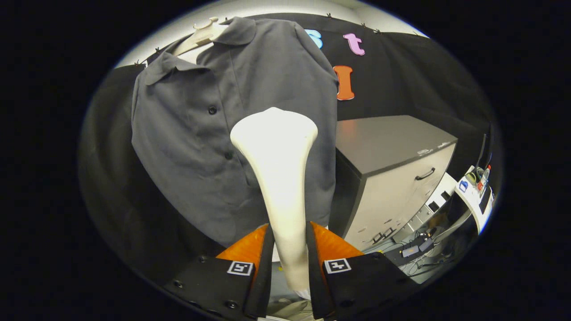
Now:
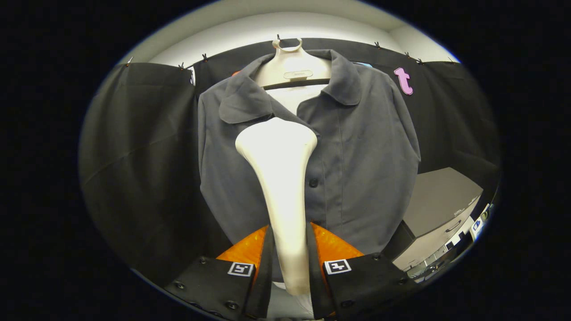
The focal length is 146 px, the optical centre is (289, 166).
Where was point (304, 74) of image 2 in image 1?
[206, 37]
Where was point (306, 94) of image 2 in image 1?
[204, 48]
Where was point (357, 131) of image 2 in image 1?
[249, 62]
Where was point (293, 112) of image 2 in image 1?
[192, 63]
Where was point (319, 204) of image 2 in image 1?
[222, 136]
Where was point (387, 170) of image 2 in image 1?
[292, 93]
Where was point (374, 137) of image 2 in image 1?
[270, 64]
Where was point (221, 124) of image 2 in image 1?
[146, 88]
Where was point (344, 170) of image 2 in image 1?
[238, 97]
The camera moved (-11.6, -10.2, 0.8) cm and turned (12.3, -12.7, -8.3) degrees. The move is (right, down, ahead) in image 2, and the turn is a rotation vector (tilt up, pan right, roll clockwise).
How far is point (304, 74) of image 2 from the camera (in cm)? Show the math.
Match in image 1: (206, 37)
Lens distortion: too large to triangulate
Depth ≈ 21.6 cm
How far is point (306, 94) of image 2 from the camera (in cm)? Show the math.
Match in image 1: (204, 48)
Lens distortion: too large to triangulate
Depth ≈ 22.0 cm
